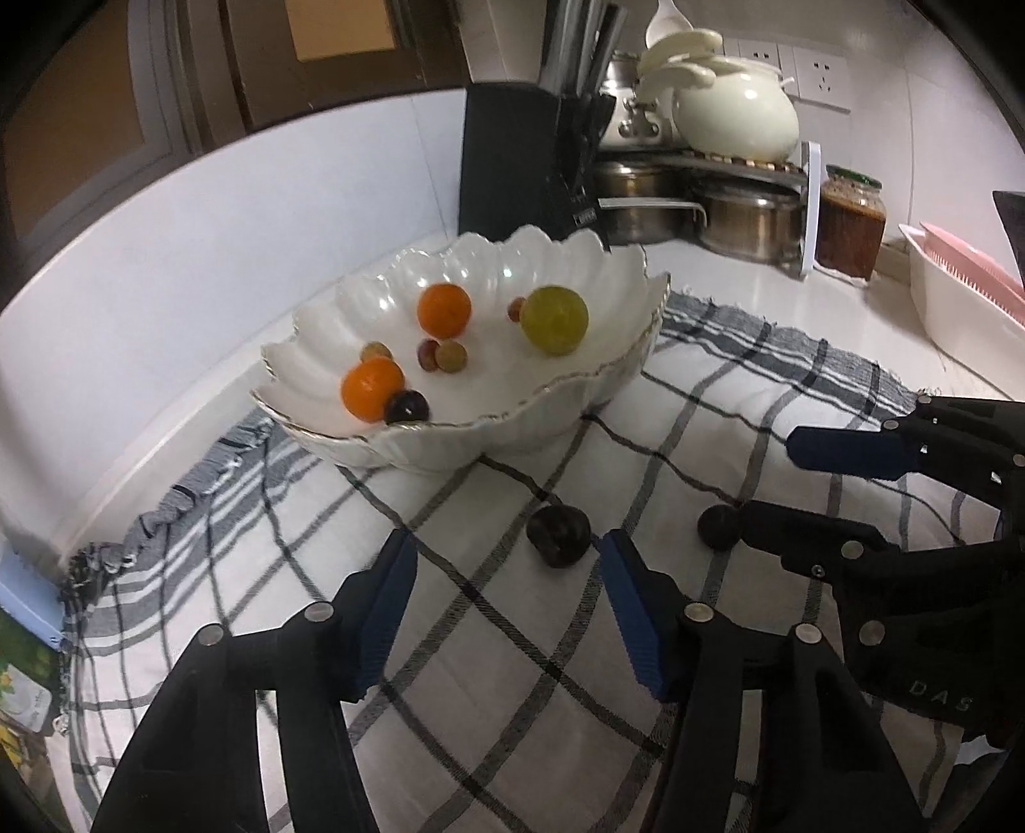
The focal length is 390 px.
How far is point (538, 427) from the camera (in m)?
0.177
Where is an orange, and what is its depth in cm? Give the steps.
Location: (442, 311)
Edges: (417, 311), (471, 311)
Size in the image = 471 - 417 = 54 px
Real size ≈ 4.5 cm
Distance from the camera = focal length · real size / size in the image = 390 · 4.5 / 54 = 32.5 cm
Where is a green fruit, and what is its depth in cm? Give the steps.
Location: (553, 316)
Edges: (526, 300), (583, 337)
Size in the image = √((583 - 526)² + (337 - 300)²) = 68 px
Real size ≈ 4.7 cm
Distance from the camera = focal length · real size / size in the image = 390 · 4.7 / 68 = 27.0 cm
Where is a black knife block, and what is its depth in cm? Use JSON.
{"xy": [524, 134], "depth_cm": 27.7}
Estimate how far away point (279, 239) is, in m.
0.296
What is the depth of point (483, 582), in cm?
17.3
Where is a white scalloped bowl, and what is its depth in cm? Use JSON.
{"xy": [368, 311], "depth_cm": 33.0}
